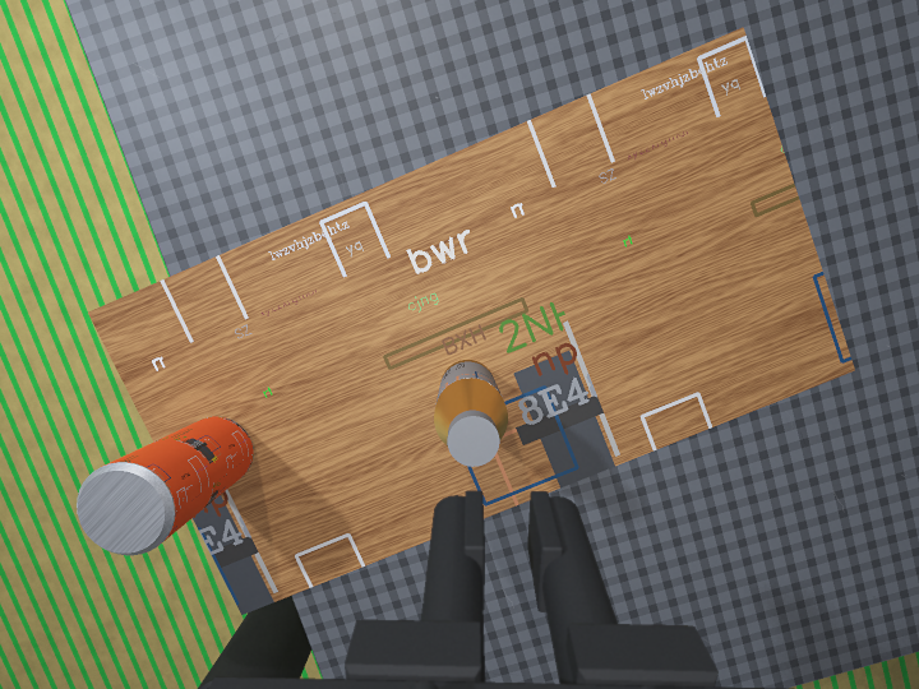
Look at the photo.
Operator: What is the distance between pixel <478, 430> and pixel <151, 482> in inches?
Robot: about 9 inches
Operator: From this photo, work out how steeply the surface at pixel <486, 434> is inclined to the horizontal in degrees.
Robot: about 0 deg
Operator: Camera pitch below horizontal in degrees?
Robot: about 84 deg
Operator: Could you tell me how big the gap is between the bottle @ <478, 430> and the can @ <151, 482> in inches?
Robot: about 7 inches
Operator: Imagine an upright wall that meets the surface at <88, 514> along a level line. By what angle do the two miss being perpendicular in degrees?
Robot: about 0 deg
